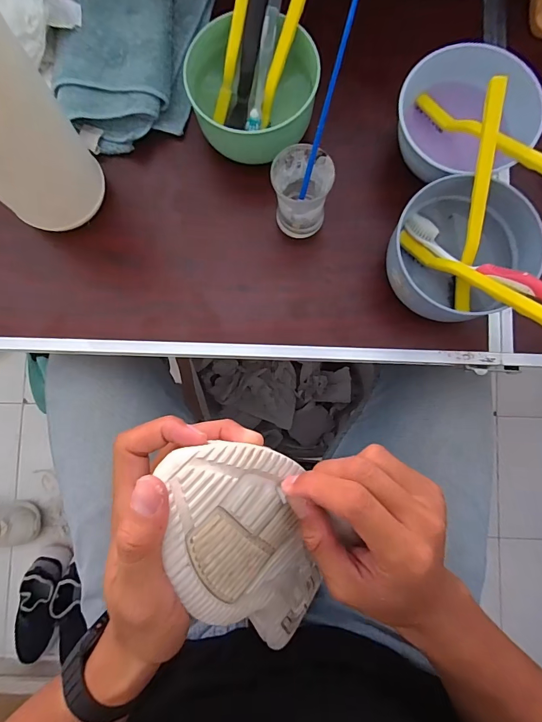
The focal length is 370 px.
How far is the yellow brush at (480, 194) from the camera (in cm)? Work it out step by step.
Edges: (498, 76), (461, 312)
Physical span parallel to the image plane ≈ 18.7 cm
Apparent span = √((498 − 461)² + (312 − 76)²) = 239 px
Depth = focal length × physical span / apparent span = 370 × 18.7 / 239 = 28.9 cm
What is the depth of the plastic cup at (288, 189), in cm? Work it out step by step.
Edges: (302, 143), (302, 239)
Physical span parallel to the image plane ≈ 8.1 cm
Apparent span = 239 − 143 = 96 px
Depth = focal length × physical span / apparent span = 370 × 8.1 / 96 = 31.2 cm
